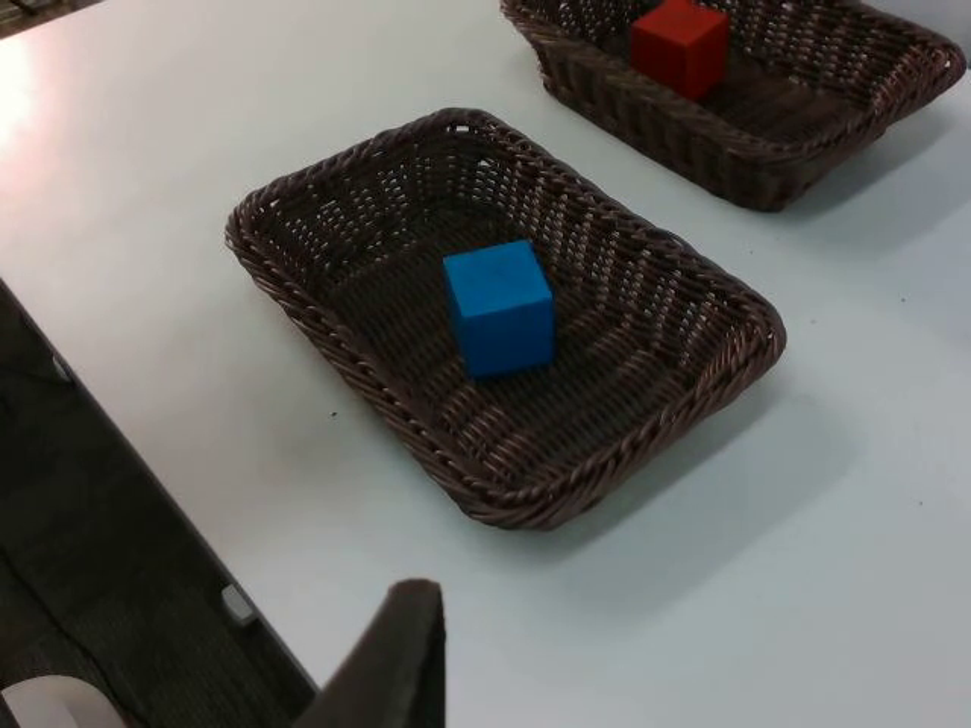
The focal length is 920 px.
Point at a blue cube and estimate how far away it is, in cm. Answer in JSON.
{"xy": [499, 308], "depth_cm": 47.5}
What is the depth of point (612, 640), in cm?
41.5
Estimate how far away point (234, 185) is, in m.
0.665
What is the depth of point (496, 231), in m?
0.596
